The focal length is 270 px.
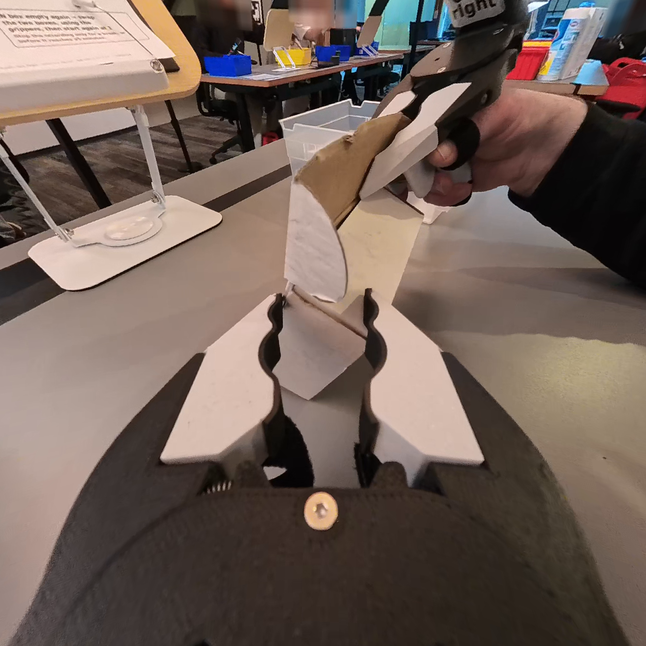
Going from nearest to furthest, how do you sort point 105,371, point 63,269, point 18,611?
point 18,611, point 105,371, point 63,269

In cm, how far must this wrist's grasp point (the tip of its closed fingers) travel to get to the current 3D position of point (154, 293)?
25.3

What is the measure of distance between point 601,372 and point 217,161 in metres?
3.479

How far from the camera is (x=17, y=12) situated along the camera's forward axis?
0.255m

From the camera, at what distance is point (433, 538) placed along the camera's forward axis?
4.6cm

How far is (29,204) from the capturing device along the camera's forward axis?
226.3cm

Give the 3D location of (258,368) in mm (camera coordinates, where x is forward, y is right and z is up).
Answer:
(86, -20, -14)

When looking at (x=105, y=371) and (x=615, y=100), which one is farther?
(x=615, y=100)

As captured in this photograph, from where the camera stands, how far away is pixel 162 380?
9.22 inches

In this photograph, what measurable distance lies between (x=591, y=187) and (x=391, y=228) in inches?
8.01

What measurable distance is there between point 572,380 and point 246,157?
0.709 meters

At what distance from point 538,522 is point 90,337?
35.0 cm

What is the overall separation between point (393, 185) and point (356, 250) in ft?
0.348

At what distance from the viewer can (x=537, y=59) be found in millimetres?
1201

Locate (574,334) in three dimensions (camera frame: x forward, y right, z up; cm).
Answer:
(25.8, 24.0, -1.1)

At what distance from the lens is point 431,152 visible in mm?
198

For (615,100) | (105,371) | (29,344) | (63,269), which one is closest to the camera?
(105,371)

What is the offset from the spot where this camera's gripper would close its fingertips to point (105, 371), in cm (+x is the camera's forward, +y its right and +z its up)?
(9.1, -19.5, -5.9)

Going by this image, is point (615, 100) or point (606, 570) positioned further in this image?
point (615, 100)

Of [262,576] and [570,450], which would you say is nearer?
[262,576]

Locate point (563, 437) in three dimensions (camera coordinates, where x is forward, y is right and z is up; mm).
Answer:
(195, 173, -83)

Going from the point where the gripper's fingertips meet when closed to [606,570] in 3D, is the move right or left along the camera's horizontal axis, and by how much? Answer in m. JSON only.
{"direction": "right", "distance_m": 0.155}

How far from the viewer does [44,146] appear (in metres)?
3.179

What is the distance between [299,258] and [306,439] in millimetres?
136

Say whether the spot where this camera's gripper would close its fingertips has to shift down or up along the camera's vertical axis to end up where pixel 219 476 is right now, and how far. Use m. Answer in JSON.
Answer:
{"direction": "down", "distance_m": 0.052}

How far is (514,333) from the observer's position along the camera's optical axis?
0.856ft

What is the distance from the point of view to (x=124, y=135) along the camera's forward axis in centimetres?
368.7
